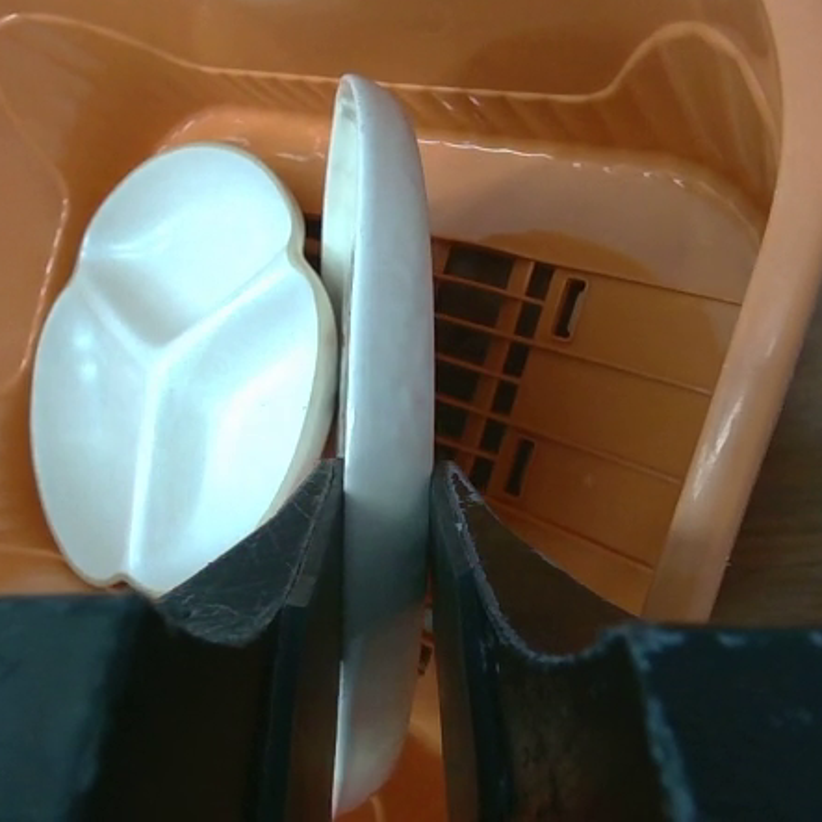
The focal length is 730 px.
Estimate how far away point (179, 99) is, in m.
0.365
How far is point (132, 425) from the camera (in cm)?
35.5
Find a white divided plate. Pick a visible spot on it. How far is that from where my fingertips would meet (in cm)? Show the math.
Where the fingertips would meet: at (388, 476), depth ≈ 14.9 cm
White divided plate: at (377, 275), depth ≈ 13.1 cm
Forward = object depth − fingertip depth = 13.1 − 14.9 = -1.8 cm
Right of the fingertips ≈ -0.2 cm
Down from the fingertips ≈ -3.8 cm
Total distance = √(forward² + right² + down²) = √((-1.8)² + (-0.2)² + (-3.8)²) = 4.2 cm
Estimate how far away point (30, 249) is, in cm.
38.1
